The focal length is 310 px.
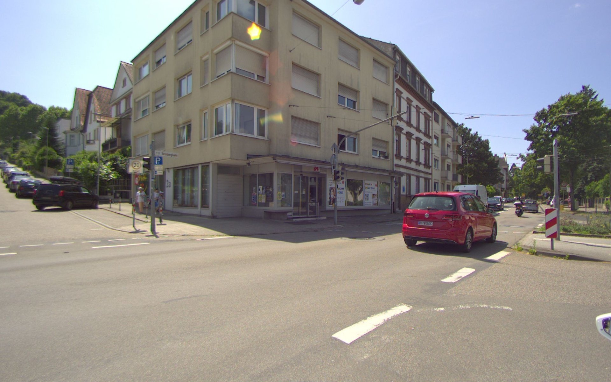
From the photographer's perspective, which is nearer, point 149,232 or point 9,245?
point 9,245

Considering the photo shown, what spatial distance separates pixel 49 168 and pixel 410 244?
50.4m

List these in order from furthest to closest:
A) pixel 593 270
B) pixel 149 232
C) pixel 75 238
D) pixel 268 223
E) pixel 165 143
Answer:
1. pixel 165 143
2. pixel 268 223
3. pixel 149 232
4. pixel 75 238
5. pixel 593 270

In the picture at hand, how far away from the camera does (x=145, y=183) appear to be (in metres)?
28.6

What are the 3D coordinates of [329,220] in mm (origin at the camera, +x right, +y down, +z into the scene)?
(1215, 1477, 17941)

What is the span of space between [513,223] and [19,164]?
329 feet

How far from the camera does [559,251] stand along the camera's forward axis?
7.87 metres

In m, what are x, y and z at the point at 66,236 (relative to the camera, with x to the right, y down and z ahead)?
(-7.84, 1.35, 10.21)

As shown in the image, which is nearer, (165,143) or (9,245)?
(9,245)

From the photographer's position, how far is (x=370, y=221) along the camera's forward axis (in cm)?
1868

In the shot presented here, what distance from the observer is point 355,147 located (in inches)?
898

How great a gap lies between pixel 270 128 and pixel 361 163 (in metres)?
8.41

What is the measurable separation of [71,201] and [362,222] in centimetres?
1834

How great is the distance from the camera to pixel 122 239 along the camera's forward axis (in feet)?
32.6

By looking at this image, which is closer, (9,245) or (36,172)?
(9,245)

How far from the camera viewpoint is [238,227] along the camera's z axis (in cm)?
1362

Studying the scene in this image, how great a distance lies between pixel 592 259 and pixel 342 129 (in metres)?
16.1

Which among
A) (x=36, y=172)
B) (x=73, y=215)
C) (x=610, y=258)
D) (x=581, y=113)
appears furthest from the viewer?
(x=36, y=172)

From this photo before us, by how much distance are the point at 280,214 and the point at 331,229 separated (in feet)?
14.1

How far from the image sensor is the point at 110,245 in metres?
8.57

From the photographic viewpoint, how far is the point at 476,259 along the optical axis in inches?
281

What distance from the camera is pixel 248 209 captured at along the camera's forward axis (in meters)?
18.1

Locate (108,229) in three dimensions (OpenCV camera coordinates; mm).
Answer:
(-7831, 1367, 12273)
